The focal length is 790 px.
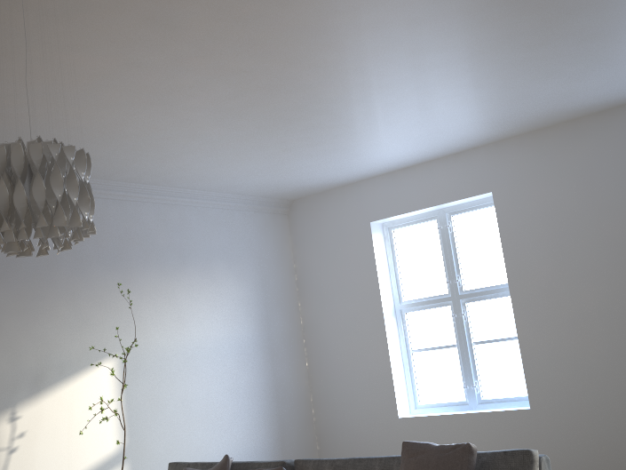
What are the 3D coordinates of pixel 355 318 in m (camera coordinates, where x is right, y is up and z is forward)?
(0.38, -0.75, 7.11)

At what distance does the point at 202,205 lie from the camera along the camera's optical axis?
675cm

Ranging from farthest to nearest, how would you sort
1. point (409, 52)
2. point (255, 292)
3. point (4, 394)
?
1. point (255, 292)
2. point (4, 394)
3. point (409, 52)

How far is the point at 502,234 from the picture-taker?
20.5ft

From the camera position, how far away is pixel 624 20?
13.2 feet

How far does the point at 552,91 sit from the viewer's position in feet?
16.8

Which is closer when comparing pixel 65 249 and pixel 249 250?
pixel 65 249

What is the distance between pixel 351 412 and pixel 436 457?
130 inches

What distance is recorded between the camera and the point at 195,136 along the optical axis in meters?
5.08

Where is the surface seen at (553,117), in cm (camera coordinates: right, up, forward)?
(178, 87, 579)

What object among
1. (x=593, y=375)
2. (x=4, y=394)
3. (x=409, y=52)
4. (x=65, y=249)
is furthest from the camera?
(x=593, y=375)

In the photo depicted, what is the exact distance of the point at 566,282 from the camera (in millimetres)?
5925

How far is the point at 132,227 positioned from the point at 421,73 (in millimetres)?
2765

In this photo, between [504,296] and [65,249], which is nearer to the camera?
[65,249]

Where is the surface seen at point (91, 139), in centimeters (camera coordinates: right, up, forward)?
(-136, 59, 484)

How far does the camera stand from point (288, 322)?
735cm

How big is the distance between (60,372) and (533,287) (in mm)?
3521

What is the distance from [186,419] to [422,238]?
8.32 ft

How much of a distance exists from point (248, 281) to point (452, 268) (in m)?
1.80

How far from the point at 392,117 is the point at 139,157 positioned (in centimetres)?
175

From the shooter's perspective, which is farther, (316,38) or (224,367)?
(224,367)

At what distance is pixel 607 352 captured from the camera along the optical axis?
18.8ft

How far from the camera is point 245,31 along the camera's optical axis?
356 cm
